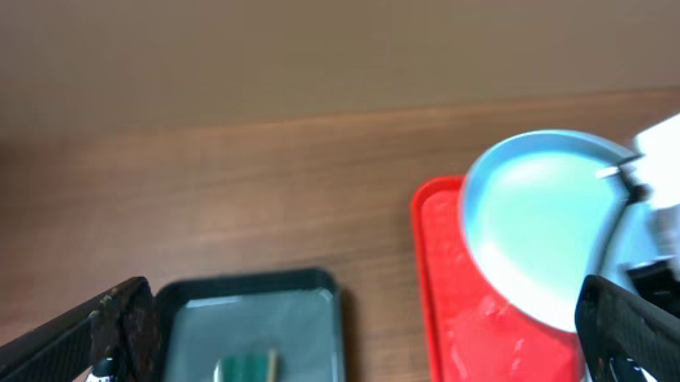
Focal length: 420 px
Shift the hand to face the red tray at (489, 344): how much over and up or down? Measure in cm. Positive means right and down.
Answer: (+12.2, +28.8)
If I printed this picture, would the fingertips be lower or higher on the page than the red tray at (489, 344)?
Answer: higher
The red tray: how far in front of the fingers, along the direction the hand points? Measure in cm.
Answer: 22.2
